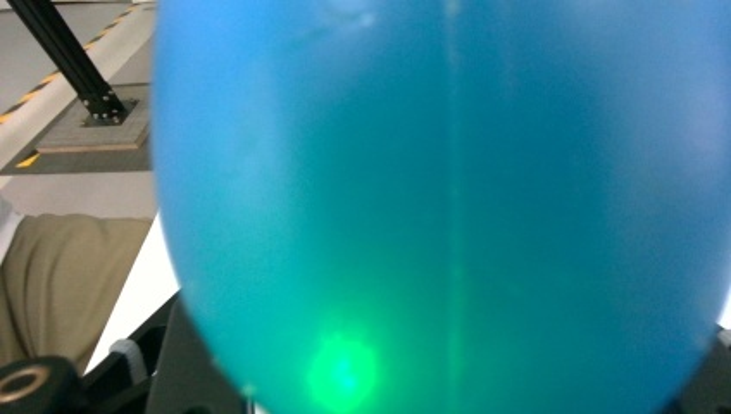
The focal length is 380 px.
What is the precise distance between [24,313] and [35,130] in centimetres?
173.2

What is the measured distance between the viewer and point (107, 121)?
1.561 meters

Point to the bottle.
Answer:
(449, 192)

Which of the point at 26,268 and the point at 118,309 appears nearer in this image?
the point at 118,309

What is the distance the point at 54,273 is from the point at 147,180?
1082 millimetres

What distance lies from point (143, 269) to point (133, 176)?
133.2 centimetres

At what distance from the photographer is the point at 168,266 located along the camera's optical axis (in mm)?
212

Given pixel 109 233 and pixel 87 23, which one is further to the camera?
pixel 87 23

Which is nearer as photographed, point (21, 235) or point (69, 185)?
point (21, 235)

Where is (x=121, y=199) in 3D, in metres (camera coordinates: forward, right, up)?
(1.260, -0.824, 0.024)

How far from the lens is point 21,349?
0.336m

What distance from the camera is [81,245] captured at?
0.372 meters

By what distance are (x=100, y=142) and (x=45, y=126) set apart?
382 mm

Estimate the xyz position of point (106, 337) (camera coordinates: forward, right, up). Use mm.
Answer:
(185, -129, -65)

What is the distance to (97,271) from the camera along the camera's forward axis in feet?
1.178

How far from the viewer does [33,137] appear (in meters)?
1.569

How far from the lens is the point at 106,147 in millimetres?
1460

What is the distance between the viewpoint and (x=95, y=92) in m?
1.468
